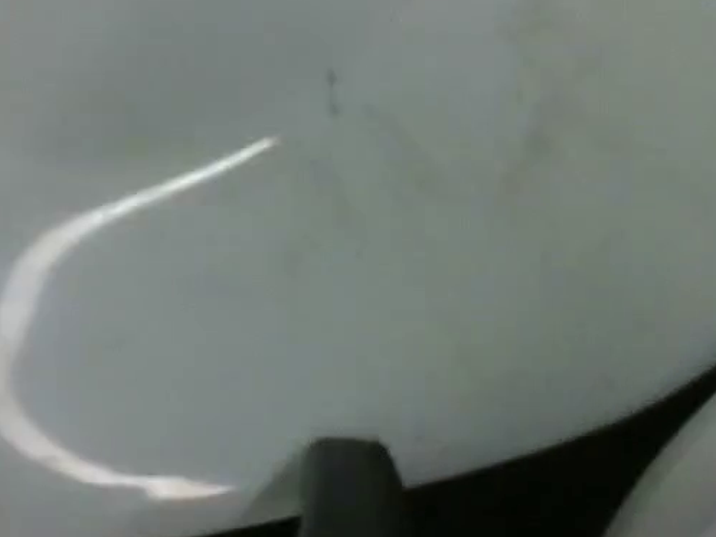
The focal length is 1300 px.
(1) How far off is the surface at (167, 84) from the surface at (507, 121)?
Solution: 3.3 centimeters
(2) What is the distance between the camera and the surface at (251, 212)?
Solution: 12.5 centimeters
(3) camera to the surface at (167, 84) distance pls
Solution: 12.1 centimeters
(4) which one is more distant the surface at (660, 75) or the surface at (358, 500)
Solution: the surface at (660, 75)
(5) I'd like the distance from the camera to the surface at (467, 428).
Solution: 12.7 centimeters
